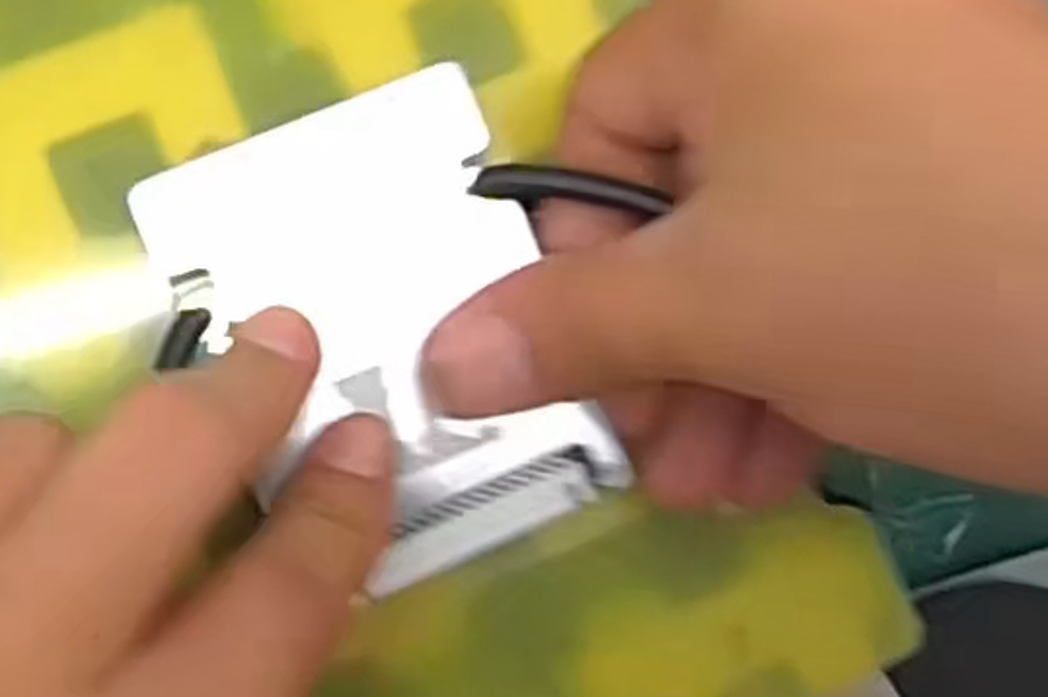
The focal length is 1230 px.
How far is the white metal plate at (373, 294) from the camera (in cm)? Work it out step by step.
Edges: (288, 121), (477, 557)
Actual size ≈ 8.2 cm
Size in pixels = √((477 - 288)² + (557 - 121)²) = 475 px
Distance from the camera = focal length × actual size / size in pixels = 1230 × 8.2 / 475 = 21.2 cm
